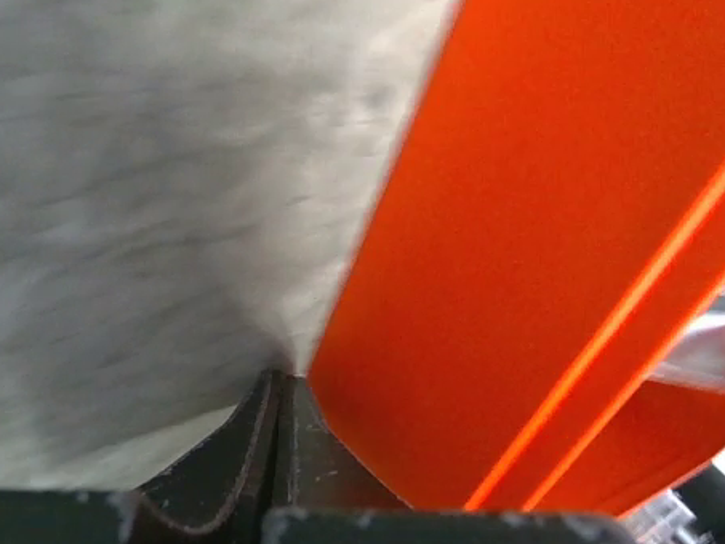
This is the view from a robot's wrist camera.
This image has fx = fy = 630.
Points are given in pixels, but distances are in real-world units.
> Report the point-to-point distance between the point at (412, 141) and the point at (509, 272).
Estimated: 0.031m.
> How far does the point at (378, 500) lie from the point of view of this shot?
It's 0.079m away.
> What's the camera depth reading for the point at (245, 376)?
I'd estimate 0.141m.
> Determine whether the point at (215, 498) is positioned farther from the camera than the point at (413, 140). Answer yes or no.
No.
